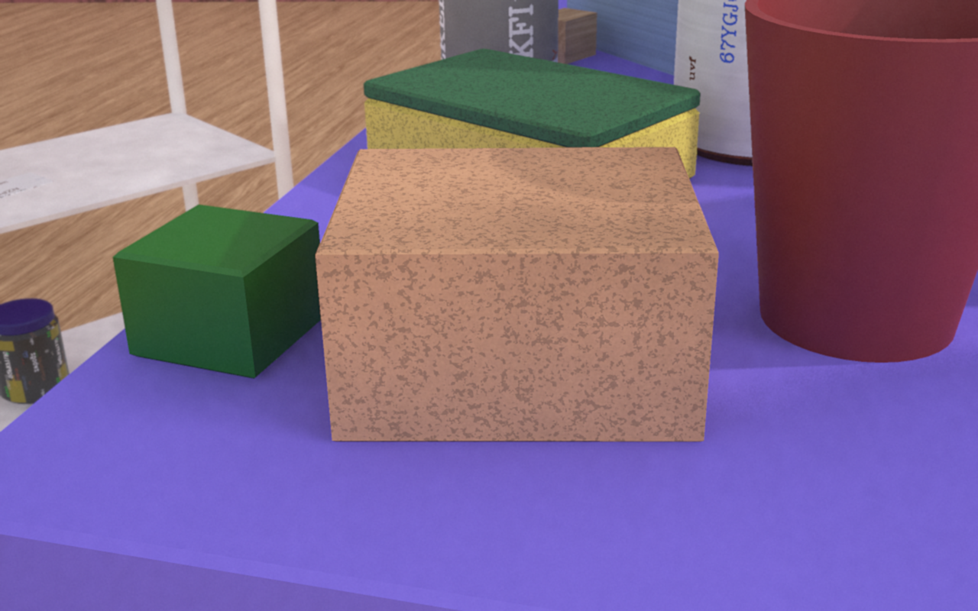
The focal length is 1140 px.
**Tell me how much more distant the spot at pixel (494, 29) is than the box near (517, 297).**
by 25.1 cm

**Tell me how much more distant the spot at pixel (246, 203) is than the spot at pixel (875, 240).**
by 183.2 cm

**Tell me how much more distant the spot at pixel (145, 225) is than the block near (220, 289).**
by 173.4 cm

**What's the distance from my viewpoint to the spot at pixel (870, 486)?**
Approximately 23.8 cm.

